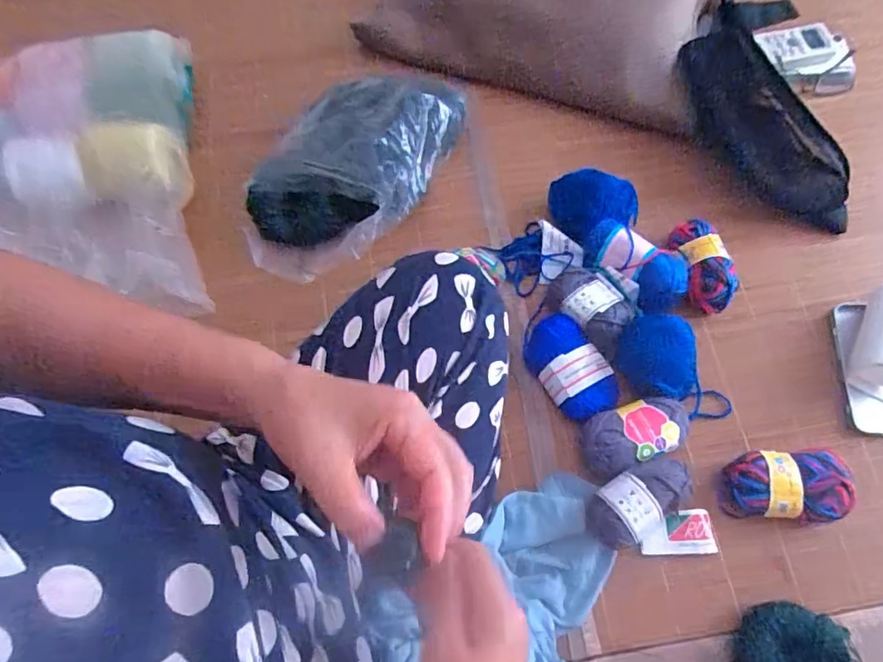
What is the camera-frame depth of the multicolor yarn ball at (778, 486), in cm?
51.6
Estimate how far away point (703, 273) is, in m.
0.577
